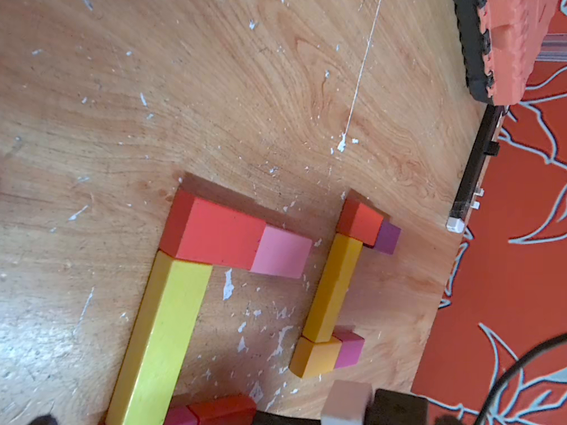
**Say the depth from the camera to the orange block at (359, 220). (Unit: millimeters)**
321 mm.

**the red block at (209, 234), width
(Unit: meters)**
0.029 m.

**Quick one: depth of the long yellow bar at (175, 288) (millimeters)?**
189 mm.

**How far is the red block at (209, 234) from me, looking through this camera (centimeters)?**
19.5 cm.

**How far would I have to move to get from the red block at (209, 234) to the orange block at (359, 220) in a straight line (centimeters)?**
17.1 cm.

